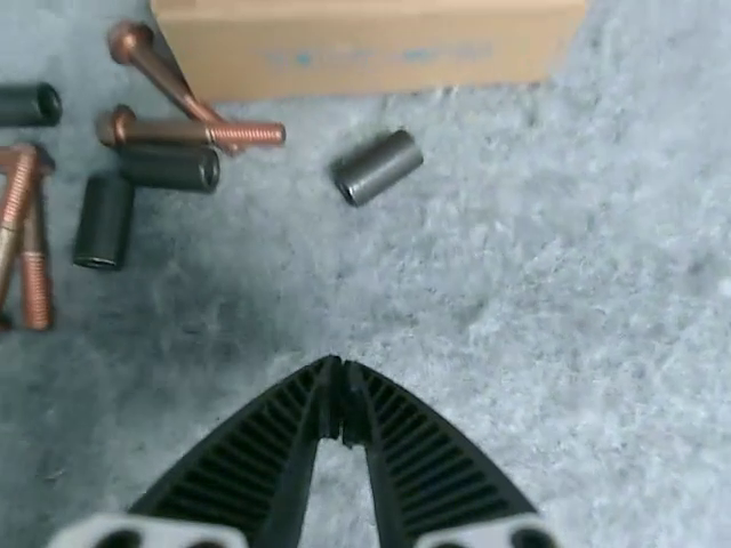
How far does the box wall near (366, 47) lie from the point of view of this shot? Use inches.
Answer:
7.6 inches
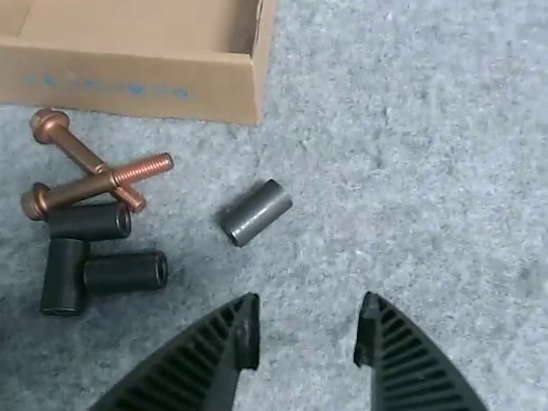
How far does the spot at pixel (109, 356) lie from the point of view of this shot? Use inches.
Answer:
8.4 inches
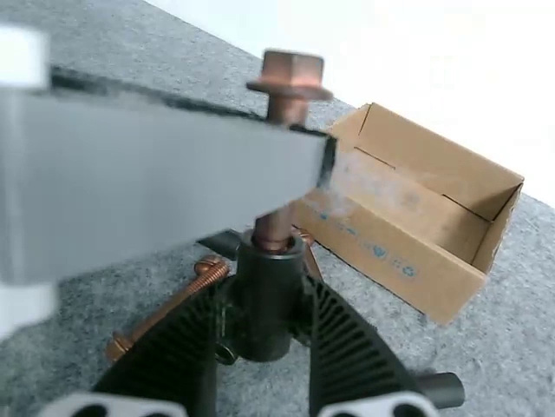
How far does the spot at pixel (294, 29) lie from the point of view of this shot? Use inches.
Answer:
18.9 inches
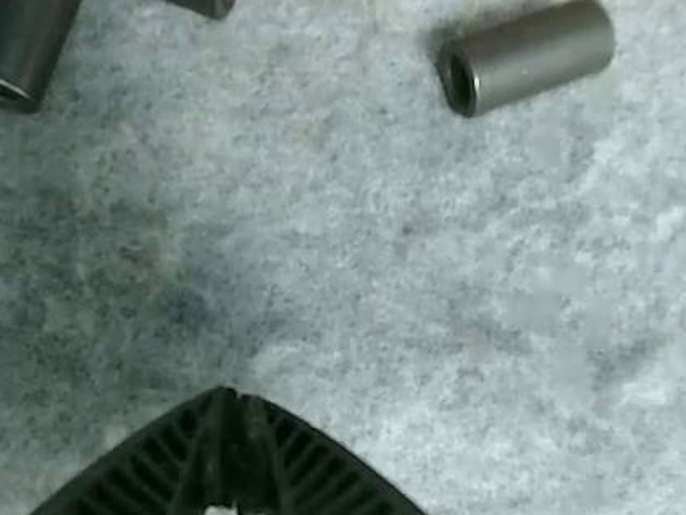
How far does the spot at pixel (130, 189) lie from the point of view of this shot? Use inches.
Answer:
6.2 inches
